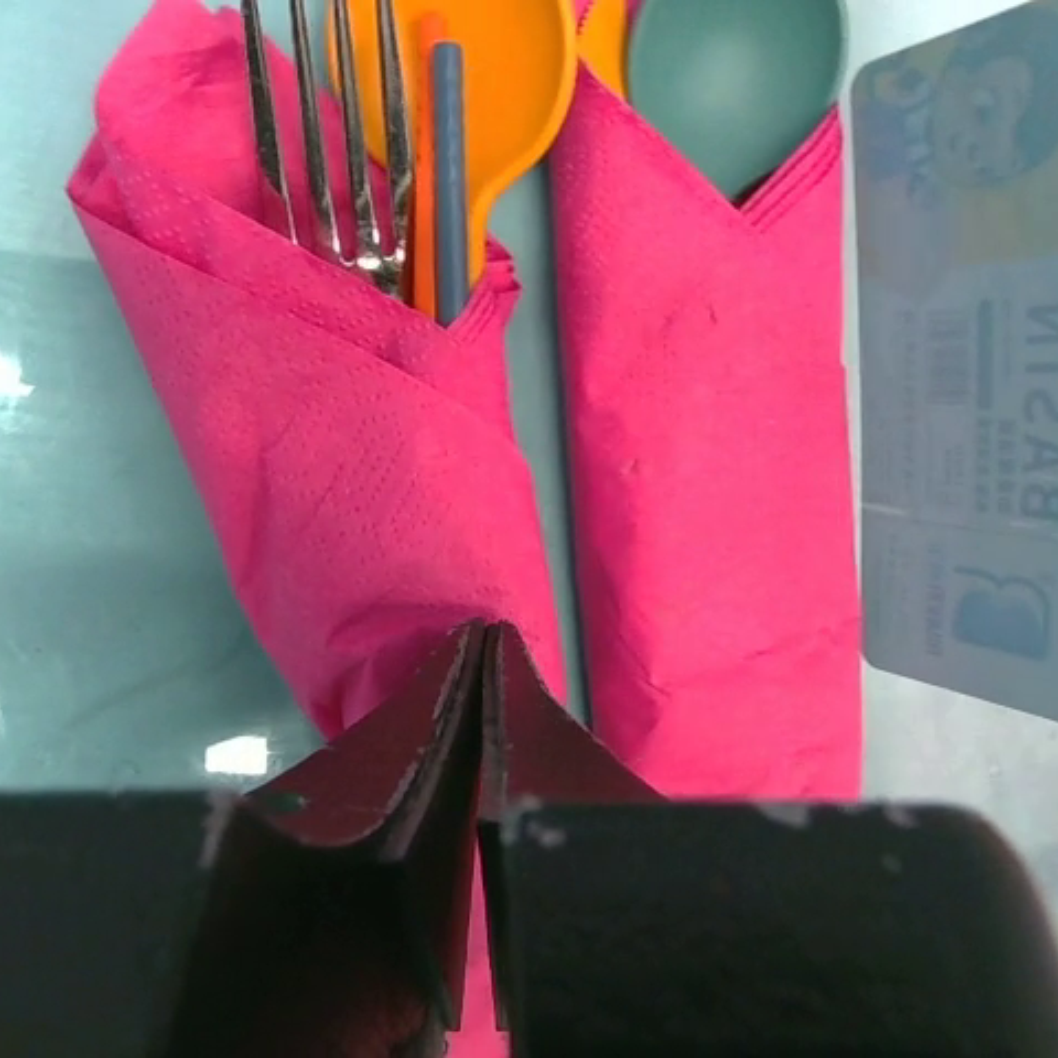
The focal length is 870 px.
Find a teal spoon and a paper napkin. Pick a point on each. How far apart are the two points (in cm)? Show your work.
Teal spoon: at (735, 78), depth ≈ 16.0 cm
Paper napkin: at (347, 419), depth ≈ 14.0 cm
Gap in the image plane ≈ 9.5 cm
Depth gap = 16.0 - 14.0 = 2.0 cm
Total distance = √(gap in the image plane² + depth gap²) = √(9.5² + 2.0²) = 9.7 cm
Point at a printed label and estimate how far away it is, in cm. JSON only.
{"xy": [975, 355], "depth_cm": 15.8}
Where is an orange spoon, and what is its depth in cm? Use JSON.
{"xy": [490, 89], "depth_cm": 14.6}
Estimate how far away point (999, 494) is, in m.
0.16
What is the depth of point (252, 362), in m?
0.14
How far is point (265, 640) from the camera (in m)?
0.15
